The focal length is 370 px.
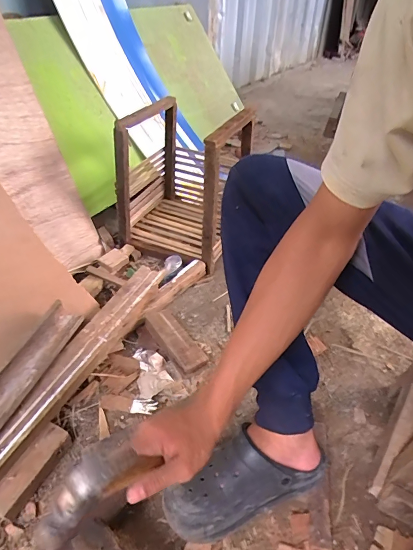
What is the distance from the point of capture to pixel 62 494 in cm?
29.3

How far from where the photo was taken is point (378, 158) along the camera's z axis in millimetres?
317

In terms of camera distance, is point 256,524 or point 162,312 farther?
point 162,312

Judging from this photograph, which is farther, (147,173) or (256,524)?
(147,173)

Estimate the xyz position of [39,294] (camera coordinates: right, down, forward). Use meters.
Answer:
(-0.356, 0.041, 0.788)

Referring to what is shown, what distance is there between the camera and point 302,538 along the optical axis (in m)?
0.566

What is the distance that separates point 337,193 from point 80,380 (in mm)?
576

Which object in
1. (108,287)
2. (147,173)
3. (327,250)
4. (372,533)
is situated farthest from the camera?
(147,173)

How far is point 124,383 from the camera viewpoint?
0.755 meters

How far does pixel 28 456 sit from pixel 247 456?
36.0 cm

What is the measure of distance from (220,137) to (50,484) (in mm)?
775

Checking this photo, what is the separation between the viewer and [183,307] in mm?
977

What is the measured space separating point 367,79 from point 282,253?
0.617 ft

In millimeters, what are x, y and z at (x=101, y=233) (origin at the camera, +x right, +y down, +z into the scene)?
(-307, -121, 1082)

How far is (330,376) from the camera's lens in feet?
2.661

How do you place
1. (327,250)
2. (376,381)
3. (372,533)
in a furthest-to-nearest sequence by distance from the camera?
(376,381), (372,533), (327,250)

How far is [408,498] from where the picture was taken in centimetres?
55.8

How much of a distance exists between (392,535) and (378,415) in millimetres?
211

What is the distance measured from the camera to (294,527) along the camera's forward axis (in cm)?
57.6

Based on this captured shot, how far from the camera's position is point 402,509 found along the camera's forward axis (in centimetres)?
56.8

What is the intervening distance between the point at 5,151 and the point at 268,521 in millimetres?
924

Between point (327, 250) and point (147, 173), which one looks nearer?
point (327, 250)

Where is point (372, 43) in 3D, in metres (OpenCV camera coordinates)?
(0.126, -0.176, 0.280)
